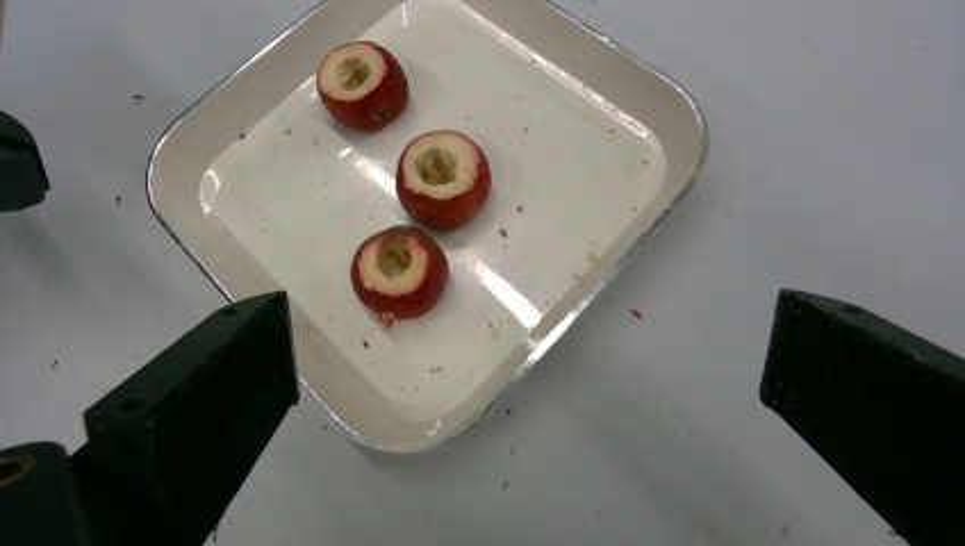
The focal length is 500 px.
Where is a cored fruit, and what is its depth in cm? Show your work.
Pixel: (360, 78)
Endpoints: (337, 48), (388, 123)
Apparent size = sqrt((388 - 337)^2 + (123 - 48)^2) = 91 px
Real size: about 3.1 cm
Distance = focal length * real size / apparent size = 500 * 3.1 / 91 = 17.0 cm
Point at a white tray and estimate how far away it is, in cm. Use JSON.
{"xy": [271, 194], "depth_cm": 18.1}
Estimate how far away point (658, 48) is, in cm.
19.0
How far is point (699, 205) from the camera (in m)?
0.168
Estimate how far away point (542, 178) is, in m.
0.173
